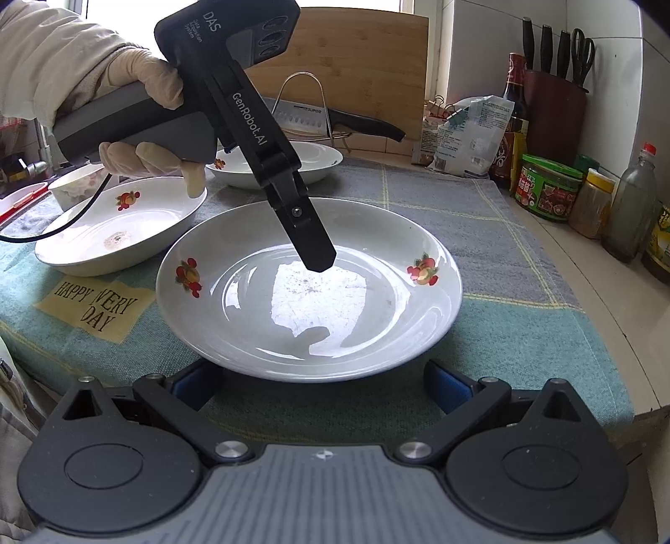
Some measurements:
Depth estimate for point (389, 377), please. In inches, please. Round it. about 6 in
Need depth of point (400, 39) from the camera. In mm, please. about 385 mm
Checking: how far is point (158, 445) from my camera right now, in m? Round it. about 0.05 m
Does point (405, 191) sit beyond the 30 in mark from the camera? no
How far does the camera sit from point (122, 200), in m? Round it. about 0.29 m
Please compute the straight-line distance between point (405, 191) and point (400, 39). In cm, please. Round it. about 29 cm
